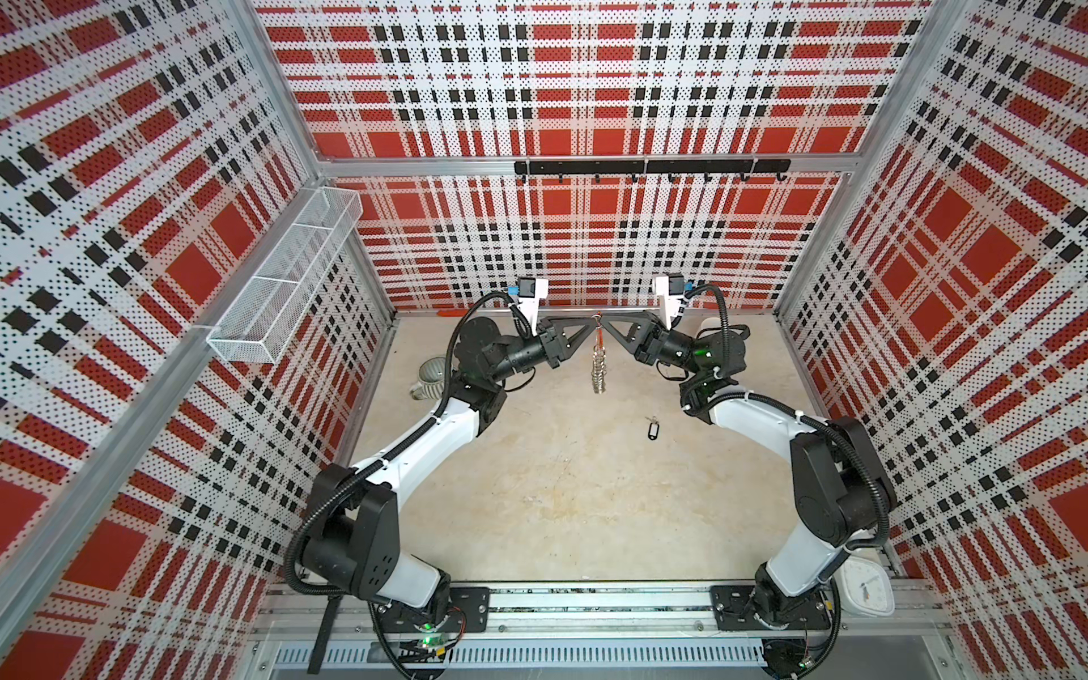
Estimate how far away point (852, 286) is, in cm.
97.5
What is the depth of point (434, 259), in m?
1.16
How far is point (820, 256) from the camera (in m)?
1.08
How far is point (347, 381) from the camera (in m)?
1.07
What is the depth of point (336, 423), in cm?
102.2
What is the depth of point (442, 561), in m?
0.81
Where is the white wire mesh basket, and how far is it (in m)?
(292, 271), 0.790 m
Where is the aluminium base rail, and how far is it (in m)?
(866, 608), 0.720 m
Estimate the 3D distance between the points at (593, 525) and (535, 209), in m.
0.75
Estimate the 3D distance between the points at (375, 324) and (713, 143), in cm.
102.2
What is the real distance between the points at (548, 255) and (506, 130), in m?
0.35
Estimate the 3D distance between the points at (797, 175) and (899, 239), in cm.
25.8
